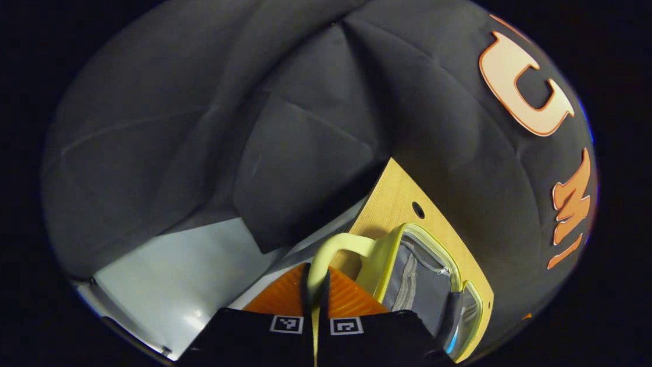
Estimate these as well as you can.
Q1. which is nearer, pixel x=238, y=73 or pixel x=177, y=181
Answer in a sentence.
A1. Pixel x=238, y=73 is closer.

Q2. What distance separates pixel x=277, y=71 from the camera? (Unit: cm) Tell me briefly.
A2. About 39.2 centimeters from the camera.

Q3. At what distance from the camera does pixel x=320, y=96 appear? (Unit: cm) Tell me briefly.
A3. About 47.3 centimeters.

Q4. How much distance separates the camera from pixel x=271, y=142? (Unit: cm) Tell me briefly.
A4. 54.6 centimeters from the camera.

Q5. How far does pixel x=190, y=281 lie from the point of view of this shot? (Unit: cm) Tell me briefly.
A5. 49.4 centimeters, roughly.

Q6. distance from camera to pixel x=369, y=150? (Unit: cm) Tell me briefly.
A6. 55.7 centimeters, roughly.

Q7. In the actual world, pixel x=369, y=150 is how far from pixel x=190, y=281? (Unit: cm) Answer in a sentence.
A7. I'd say 87.6 centimeters.

